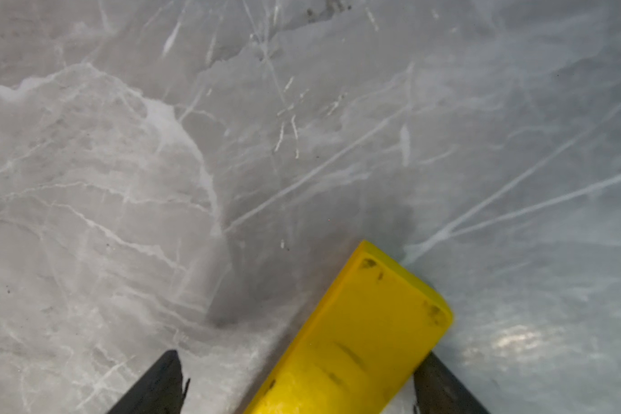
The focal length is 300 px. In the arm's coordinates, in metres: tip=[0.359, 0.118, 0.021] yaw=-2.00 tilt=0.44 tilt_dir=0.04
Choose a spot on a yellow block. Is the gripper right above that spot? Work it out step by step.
Yellow block: pixel (380, 319)
Spot straight below the gripper: (299, 367)
Gap right in the picture ≈ 0.024 m
Gap up in the picture ≈ 0.020 m
Picture right, in the arm's axes = (cos(yaw), sin(yaw)) = (cos(-2.00), sin(-2.00)) = (-0.416, -0.909)
Picture up, in the arm's axes = (-sin(yaw), cos(yaw)) = (0.909, -0.416)
Move = gap right × picture right + gap up × picture up = 0.024 × (-0.416, -0.909) + 0.020 × (0.909, -0.416) = (0.008, -0.030) m
Goal = tip + move = (0.359, 0.118) + (0.008, -0.030) = (0.367, 0.088) m
Length of the move = √(0.008² + (-0.030)²) = 0.031 m
Lined up (within 0.02 m)? 0.031 ≥ 0.02, so no
